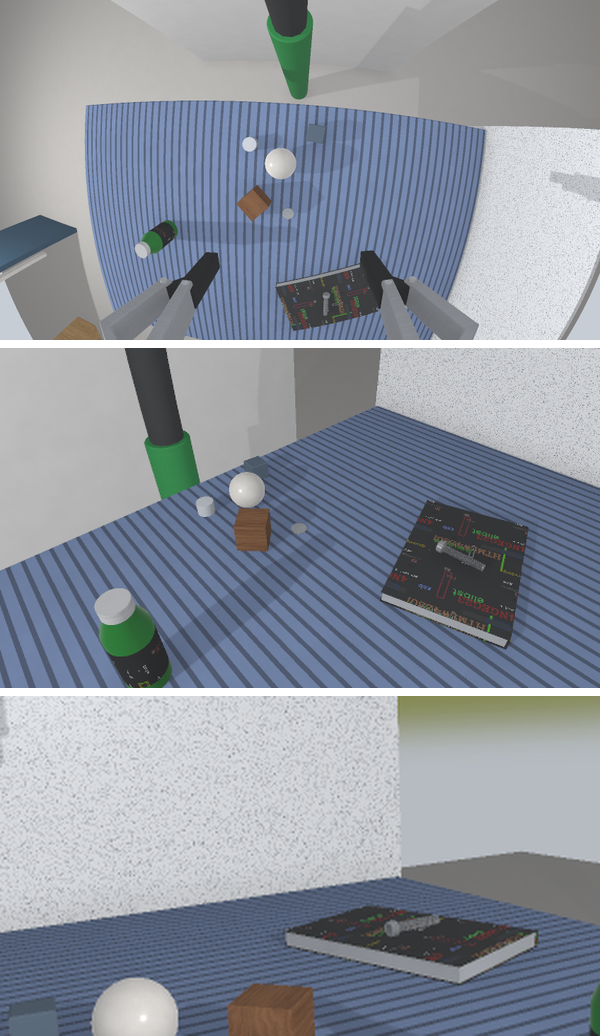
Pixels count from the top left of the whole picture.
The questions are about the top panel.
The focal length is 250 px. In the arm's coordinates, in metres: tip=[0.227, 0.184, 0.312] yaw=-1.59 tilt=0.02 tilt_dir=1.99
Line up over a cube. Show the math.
Cube: at (254, 202)
Spot straight below the gripper: (298, 179)
Offset right in the image ~ -0.080 m
Offset up in the image ~ -0.034 m
Image right, in the arm's axes = (cos(yaw), sin(yaw)) = (cos(-1.59), sin(-1.59)) = (-0.019, -1.000)
Image up, in the arm's axes = (-sin(yaw), cos(yaw)) = (1.000, -0.019)
Move = offset right * image right + offset up * image up = -0.080 * (-0.019, -1.000) + (-0.034) * (1.000, -0.019) = (-0.032, 0.081) m
Target = tip + move = (0.227, 0.184) + (-0.032, 0.081) = (0.195, 0.265) m
Distance to move = sqrt((-0.032)**2 + 0.081**2) = 0.087 m
Lined up already (within 0.02 m)? 0.087 >= 0.02, so no
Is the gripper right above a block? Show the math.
Block: at (316, 133)
Spot straight below the gripper: (298, 179)
Offset right in the image ~ 0.033 m
Offset up in the image ~ 0.090 m
Image right, in the arm's axes = (cos(yaw), sin(yaw)) = (cos(-1.59), sin(-1.59)) = (-0.019, -1.000)
Image up, in the arm's axes = (-sin(yaw), cos(yaw)) = (1.000, -0.019)
Move = offset right * image right + offset up * image up = 0.033 * (-0.019, -1.000) + 0.090 * (1.000, -0.019) = (0.089, -0.035) m
Target = tip + move = (0.227, 0.184) + (0.089, -0.035) = (0.316, 0.149) m
Distance to move = sqrt(0.089**2 + (-0.035)**2) = 0.096 m
Lined up (within 0.02 m)? 0.096 >= 0.02, so no
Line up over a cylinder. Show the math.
Cylinder: at (250, 143)
Spot straight below the gripper: (298, 179)
Offset right in the image ~ -0.088 m
Offset up in the image ~ 0.072 m
Image right, in the arm's axes = (cos(yaw), sin(yaw)) = (cos(-1.59), sin(-1.59)) = (-0.019, -1.000)
Image up, in the arm's axes = (-sin(yaw), cos(yaw)) = (1.000, -0.019)
Move = offset right * image right + offset up * image up = -0.088 * (-0.019, -1.000) + 0.072 * (1.000, -0.019) = (0.074, 0.087) m
Target = tip + move = (0.227, 0.184) + (0.074, 0.087) = (0.301, 0.271) m
Distance to move = sqrt(0.074**2 + 0.087**2) = 0.114 m
Lined up already (within 0.02 m)? 0.114 >= 0.02, so no
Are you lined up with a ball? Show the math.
Ball: at (280, 163)
Spot straight below the gripper: (298, 179)
Offset right in the image ~ -0.029 m
Offset up in the image ~ 0.038 m
Image right, in the arm's axes = (cos(yaw), sin(yaw)) = (cos(-1.59), sin(-1.59)) = (-0.019, -1.000)
Image up, in the arm's axes = (-sin(yaw), cos(yaw)) = (1.000, -0.019)
Move = offset right * image right + offset up * image up = -0.029 * (-0.019, -1.000) + 0.038 * (1.000, -0.019) = (0.039, 0.028) m
Target = tip + move = (0.227, 0.184) + (0.039, 0.028) = (0.266, 0.212) m
Distance to move = sqrt(0.039**2 + 0.028**2) = 0.048 m
Lined up (within 0.02 m)? 0.048 >= 0.02, so no
